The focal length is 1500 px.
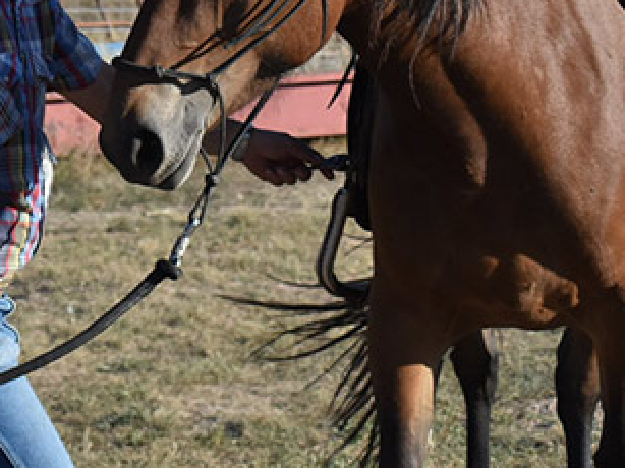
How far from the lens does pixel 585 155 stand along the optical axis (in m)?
3.03

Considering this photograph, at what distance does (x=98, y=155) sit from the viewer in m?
9.31

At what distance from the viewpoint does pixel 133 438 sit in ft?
16.0

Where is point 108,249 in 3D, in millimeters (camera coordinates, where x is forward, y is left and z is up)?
(7372, 1005, -77)

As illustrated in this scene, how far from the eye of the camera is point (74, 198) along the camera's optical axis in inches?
336

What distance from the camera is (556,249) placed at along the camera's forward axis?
3078 millimetres

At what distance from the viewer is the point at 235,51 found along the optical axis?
2471 mm

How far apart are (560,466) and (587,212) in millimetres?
1851

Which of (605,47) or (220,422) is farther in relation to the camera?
(220,422)

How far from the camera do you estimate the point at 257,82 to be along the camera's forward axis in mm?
2577

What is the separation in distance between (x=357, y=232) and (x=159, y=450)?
3.23 m

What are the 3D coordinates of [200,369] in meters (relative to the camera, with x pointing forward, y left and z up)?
(5.61, 0.42, -0.51)

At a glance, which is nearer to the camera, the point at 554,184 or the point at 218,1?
the point at 218,1

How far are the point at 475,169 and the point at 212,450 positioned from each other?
6.94 ft

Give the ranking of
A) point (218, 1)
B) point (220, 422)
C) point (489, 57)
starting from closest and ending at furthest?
point (218, 1) < point (489, 57) < point (220, 422)

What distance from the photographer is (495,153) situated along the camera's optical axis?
2.96 meters

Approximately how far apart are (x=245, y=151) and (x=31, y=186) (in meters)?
0.82

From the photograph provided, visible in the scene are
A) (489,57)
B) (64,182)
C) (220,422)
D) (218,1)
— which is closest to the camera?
(218,1)

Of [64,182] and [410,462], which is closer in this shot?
[410,462]

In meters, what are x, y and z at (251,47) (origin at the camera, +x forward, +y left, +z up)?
(2.49, 0.10, 0.31)

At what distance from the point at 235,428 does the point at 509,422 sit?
0.92 metres

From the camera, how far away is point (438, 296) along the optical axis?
10.4ft

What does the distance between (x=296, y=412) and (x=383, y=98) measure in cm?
232
